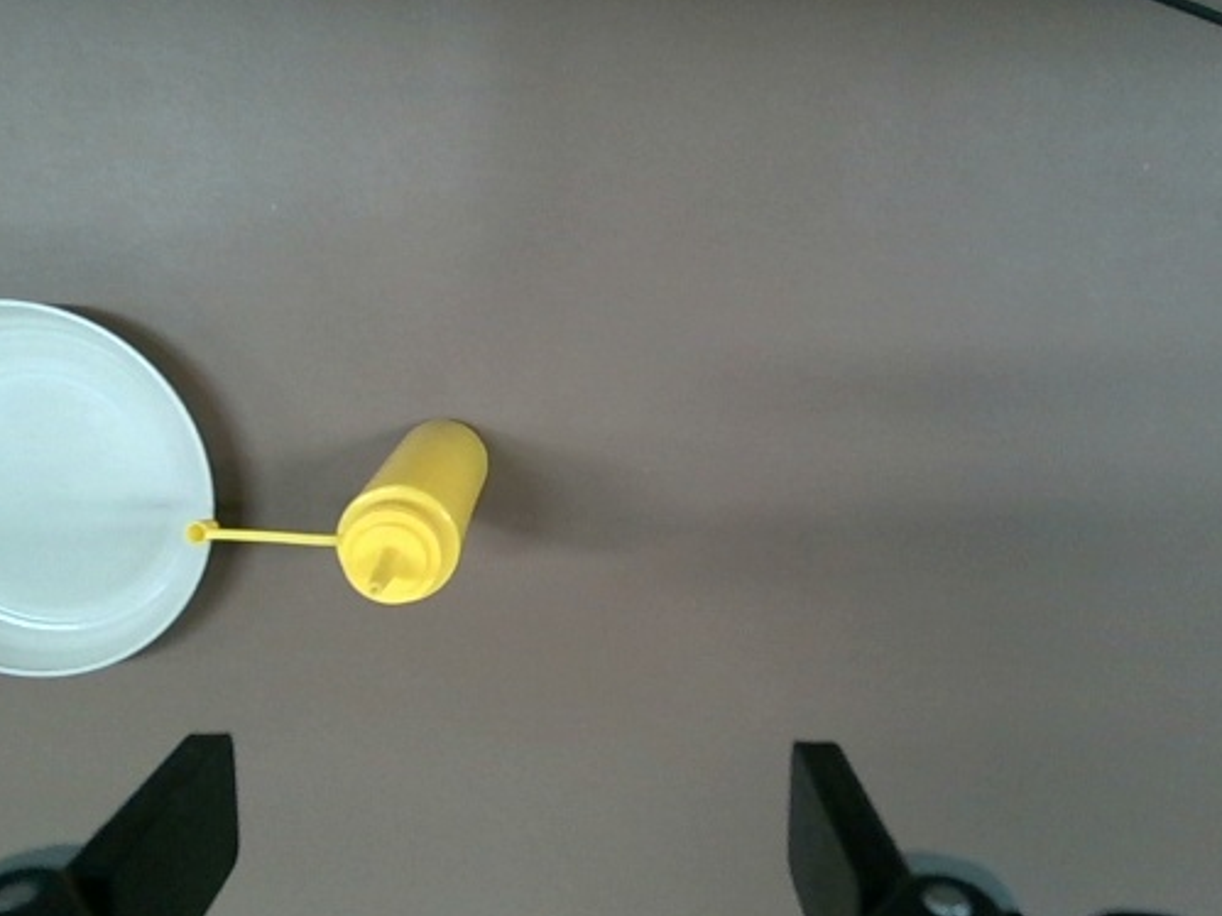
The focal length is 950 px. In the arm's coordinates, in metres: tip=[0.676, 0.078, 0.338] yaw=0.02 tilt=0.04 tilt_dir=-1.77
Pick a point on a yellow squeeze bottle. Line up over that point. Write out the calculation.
Yellow squeeze bottle: pixel (412, 513)
Spot straight below the gripper: (562, 433)
Offset right in the picture: about -0.054 m
Offset up in the picture: about -0.006 m
Picture right, in the arm's axes = (cos(yaw), sin(yaw)) = (cos(0.02), sin(0.02)) = (1.000, 0.020)
Picture up, in the arm's axes = (-sin(yaw), cos(yaw)) = (-0.020, 1.000)
Move = offset right * picture right + offset up * picture up = -0.054 * (1.000, 0.020) + (-0.006) * (-0.020, 1.000) = (-0.054, -0.007) m
Goal = tip + move = (0.676, 0.078) + (-0.054, -0.007) = (0.622, 0.071) m
Length of the move = sqrt((-0.054)^2 + (-0.007)^2) = 0.054 m
Lined up before moving (within 0.02 m)? 0.054 >= 0.02, so no
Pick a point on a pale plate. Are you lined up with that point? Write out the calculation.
Pale plate: pixel (13, 486)
Spot straight below the gripper: (562, 433)
Offset right in the picture: about -0.292 m
Offset up in the picture: about -0.024 m
Picture right, in the arm's axes = (cos(yaw), sin(yaw)) = (cos(0.02), sin(0.02)) = (1.000, 0.020)
Picture up, in the arm's axes = (-sin(yaw), cos(yaw)) = (-0.020, 1.000)
Move = offset right * picture right + offset up * picture up = -0.292 * (1.000, 0.020) + (-0.024) * (-0.020, 1.000) = (-0.292, -0.030) m
Goal = tip + move = (0.676, 0.078) + (-0.292, -0.030) = (0.384, 0.048) m
Length of the move = sqrt((-0.292)^2 + (-0.030)^2) = 0.294 m
Lined up (within 0.02 m)? 0.294 >= 0.02, so no
